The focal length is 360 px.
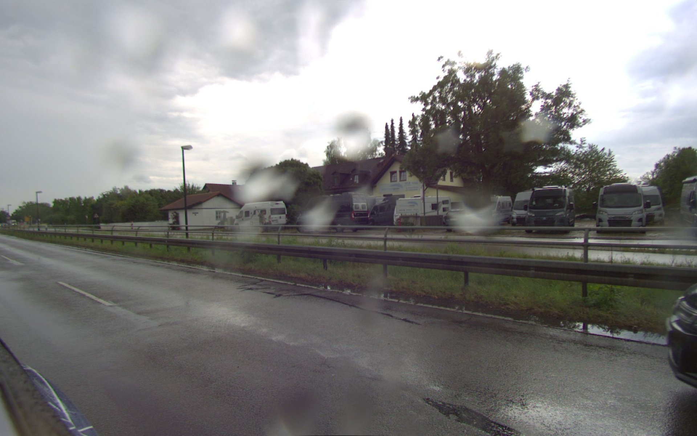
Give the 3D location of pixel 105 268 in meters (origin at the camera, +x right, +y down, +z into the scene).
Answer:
(-7.83, 1.65, 11.91)

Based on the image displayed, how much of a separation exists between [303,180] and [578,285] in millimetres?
30333

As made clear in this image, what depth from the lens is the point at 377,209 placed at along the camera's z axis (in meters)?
31.8

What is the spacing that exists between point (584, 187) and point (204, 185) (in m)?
59.1

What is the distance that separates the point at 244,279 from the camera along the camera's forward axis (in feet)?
38.1

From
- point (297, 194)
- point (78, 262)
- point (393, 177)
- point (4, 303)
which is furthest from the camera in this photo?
point (393, 177)

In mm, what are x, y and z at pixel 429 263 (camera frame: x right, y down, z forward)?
(1763, 929, 7341)

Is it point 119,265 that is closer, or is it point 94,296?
point 94,296

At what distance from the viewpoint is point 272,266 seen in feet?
35.1

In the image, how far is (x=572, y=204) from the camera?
19283 millimetres

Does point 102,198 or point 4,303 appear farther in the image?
point 102,198

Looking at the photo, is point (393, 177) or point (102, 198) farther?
point (102, 198)

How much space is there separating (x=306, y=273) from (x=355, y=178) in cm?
3399

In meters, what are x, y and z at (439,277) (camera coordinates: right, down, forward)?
(2.26, 1.36, 8.47)

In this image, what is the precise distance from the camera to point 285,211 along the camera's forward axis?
3244 cm

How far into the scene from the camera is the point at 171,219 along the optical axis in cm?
4776

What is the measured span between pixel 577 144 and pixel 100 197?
7469 cm

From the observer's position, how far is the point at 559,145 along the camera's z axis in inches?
757

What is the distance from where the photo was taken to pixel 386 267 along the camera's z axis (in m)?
8.61

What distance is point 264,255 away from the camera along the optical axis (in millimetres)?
12675

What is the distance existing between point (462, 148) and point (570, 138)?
593cm

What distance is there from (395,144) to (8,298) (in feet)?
174

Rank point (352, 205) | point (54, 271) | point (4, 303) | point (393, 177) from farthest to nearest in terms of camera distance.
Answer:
1. point (393, 177)
2. point (352, 205)
3. point (54, 271)
4. point (4, 303)
